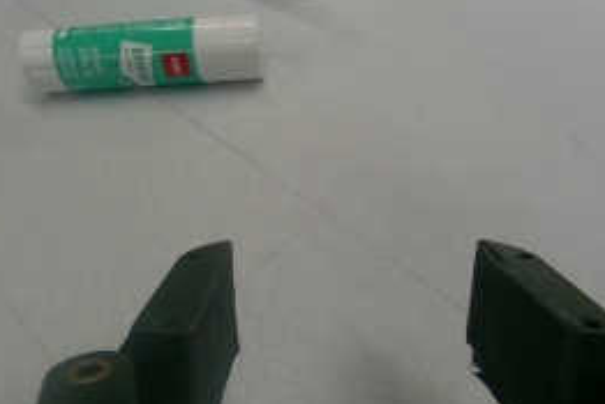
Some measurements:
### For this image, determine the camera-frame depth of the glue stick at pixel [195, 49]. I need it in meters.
Roughly 0.197 m

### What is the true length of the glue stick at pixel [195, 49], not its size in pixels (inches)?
Roughly 3.7 in

